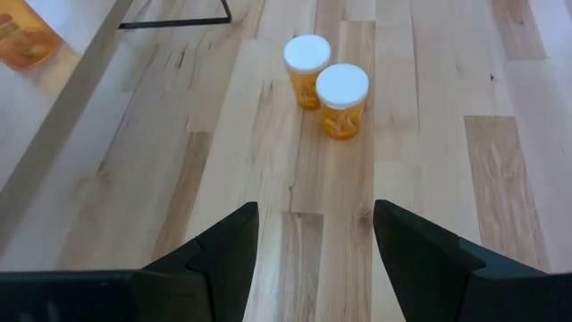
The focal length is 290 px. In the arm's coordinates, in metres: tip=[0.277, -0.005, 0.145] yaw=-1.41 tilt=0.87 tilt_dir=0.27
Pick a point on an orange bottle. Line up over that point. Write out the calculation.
Orange bottle: pixel (30, 41)
Where the gripper would land: (325, 276)
Error right in the picture ≈ -0.183 m
Error up in the picture ≈ 0.130 m
Picture right, in the arm's axes = (cos(yaw), sin(yaw)) = (cos(-1.41), sin(-1.41)) = (0.160, -0.987)
Picture up, in the arm's axes = (-sin(yaw), cos(yaw)) = (0.987, 0.160)
Move = error right × picture right + error up × picture up = -0.183 × (0.160, -0.987) + 0.130 × (0.987, 0.160) = (0.099, 0.201) m
Goal = tip + move = (0.277, -0.005) + (0.099, 0.201) = (0.376, 0.196) m
Length of the move = √(0.099² + 0.201²) = 0.224 m
Lined up to begin with (within 0.02 m)? 0.224 ≥ 0.02, so no
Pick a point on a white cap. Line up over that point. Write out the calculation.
White cap: pixel (342, 83)
Where the gripper would land: (325, 276)
Error right in the picture ≈ 0.027 m
Error up in the picture ≈ 0.147 m
Picture right, in the arm's axes = (cos(yaw), sin(yaw)) = (cos(-1.41), sin(-1.41)) = (0.160, -0.987)
Picture up, in the arm's axes = (-sin(yaw), cos(yaw)) = (0.987, 0.160)
Move = error right × picture right + error up × picture up = 0.027 × (0.160, -0.987) + 0.147 × (0.987, 0.160) = (0.149, -0.003) m
Goal = tip + move = (0.277, -0.005) + (0.149, -0.003) = (0.426, -0.008) m
Length of the move = √(0.149² + (-0.003)²) = 0.149 m
Lined up to begin with (within 0.02 m)? 0.149 ≥ 0.02, so no
